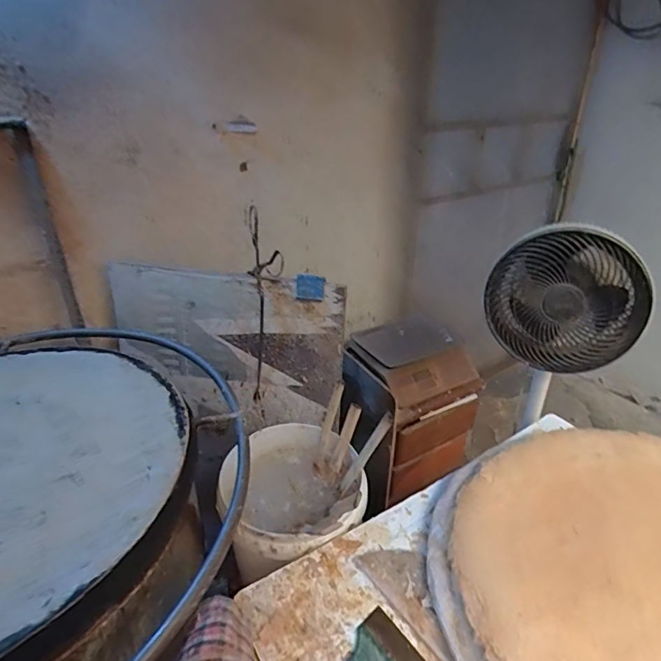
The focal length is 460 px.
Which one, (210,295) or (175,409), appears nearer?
(175,409)

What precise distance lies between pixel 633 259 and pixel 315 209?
929mm

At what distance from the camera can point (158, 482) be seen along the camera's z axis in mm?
651

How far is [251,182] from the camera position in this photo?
1.317 metres

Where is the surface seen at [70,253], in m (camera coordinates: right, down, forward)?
(-0.665, -0.197, 1.168)

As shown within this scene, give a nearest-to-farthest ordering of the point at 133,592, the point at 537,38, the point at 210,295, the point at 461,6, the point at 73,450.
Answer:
the point at 133,592 → the point at 73,450 → the point at 210,295 → the point at 461,6 → the point at 537,38

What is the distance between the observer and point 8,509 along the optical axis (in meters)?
0.609

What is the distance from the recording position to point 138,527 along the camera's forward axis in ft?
1.917

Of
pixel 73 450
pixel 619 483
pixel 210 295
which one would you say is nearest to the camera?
pixel 73 450

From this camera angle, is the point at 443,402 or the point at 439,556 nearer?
the point at 439,556

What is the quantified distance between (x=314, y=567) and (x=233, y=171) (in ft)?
3.291

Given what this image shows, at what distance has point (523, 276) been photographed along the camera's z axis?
0.897m

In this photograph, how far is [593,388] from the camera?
2177mm

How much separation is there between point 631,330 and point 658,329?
1.391 meters

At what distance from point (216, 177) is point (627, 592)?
1.223m

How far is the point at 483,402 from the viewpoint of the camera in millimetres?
2206

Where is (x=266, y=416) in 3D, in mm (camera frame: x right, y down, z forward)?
(-164, 220, 1175)

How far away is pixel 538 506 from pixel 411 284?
1136 millimetres

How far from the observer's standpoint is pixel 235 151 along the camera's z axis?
1.220 m

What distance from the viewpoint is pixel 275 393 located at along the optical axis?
116.2 centimetres

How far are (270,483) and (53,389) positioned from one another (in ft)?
1.536

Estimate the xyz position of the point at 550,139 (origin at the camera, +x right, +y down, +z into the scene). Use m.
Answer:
(0.892, -0.776, 1.857)

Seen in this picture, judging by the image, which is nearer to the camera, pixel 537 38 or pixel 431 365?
pixel 431 365
